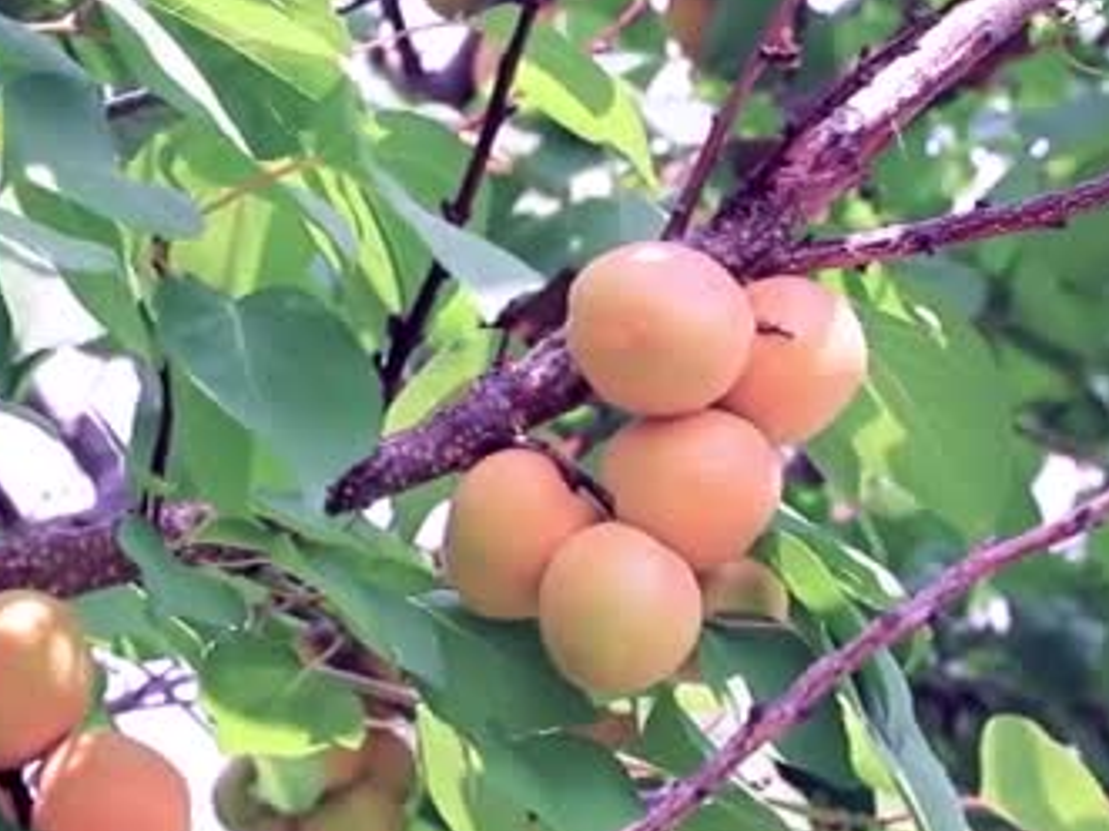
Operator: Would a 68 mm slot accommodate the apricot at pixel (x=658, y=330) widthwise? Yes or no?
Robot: Yes
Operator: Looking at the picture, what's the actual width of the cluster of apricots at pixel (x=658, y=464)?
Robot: 112 mm
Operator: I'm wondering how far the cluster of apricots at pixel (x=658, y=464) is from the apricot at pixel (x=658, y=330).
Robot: 42 mm
